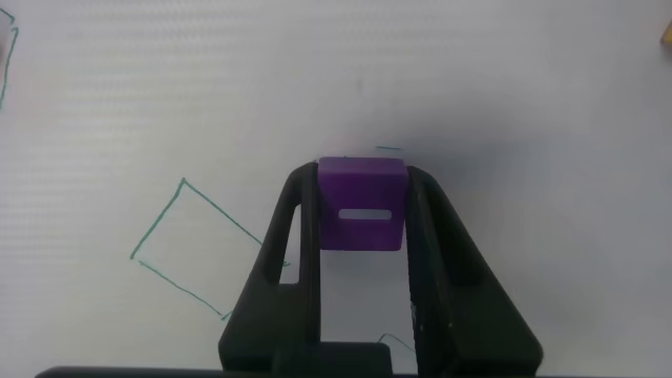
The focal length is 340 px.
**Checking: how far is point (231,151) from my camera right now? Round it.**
It's 12cm away.

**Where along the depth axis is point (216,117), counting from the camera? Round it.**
The camera is 11cm from point (216,117).

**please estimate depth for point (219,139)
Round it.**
It's about 12cm away.

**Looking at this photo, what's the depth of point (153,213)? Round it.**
Close to 13cm.

